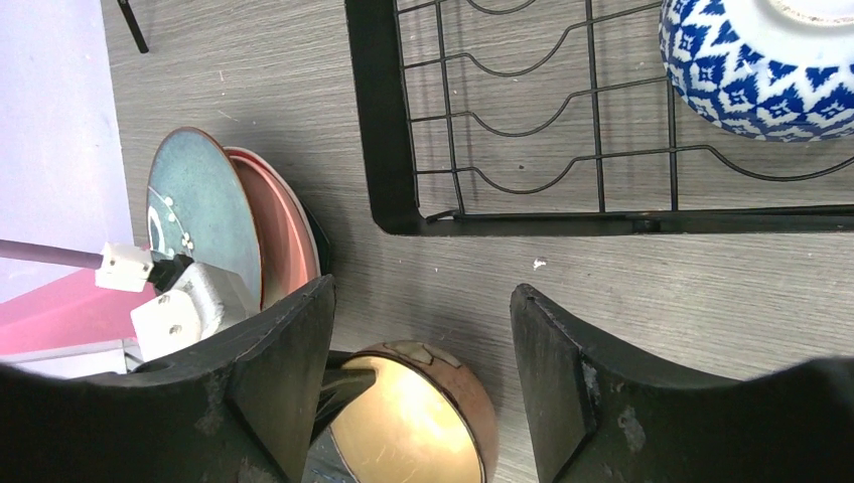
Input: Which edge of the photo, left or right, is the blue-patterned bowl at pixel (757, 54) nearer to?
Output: right
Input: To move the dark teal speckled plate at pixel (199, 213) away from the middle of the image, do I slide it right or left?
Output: left
